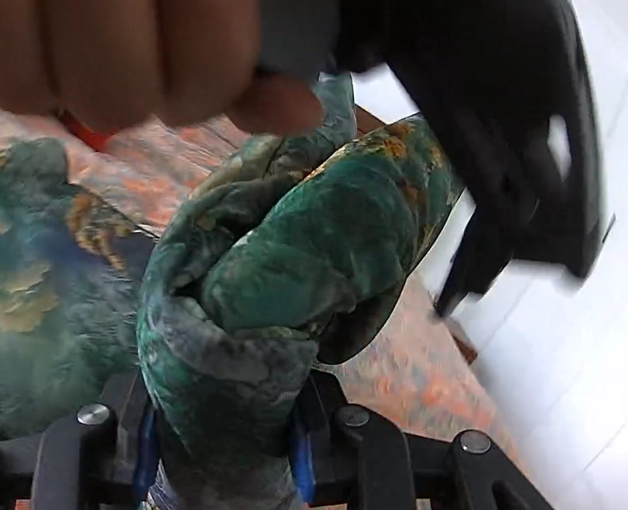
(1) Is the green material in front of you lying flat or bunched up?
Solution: Bunched up and twisted
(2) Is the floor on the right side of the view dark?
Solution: No, it's white.
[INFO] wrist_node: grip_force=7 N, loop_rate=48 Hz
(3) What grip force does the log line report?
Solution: The log line reports a grip force of 7 N.
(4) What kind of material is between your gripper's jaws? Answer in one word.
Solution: Fabric
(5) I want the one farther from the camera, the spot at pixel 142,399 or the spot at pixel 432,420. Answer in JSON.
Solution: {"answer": "spot at pixel 432,420"}
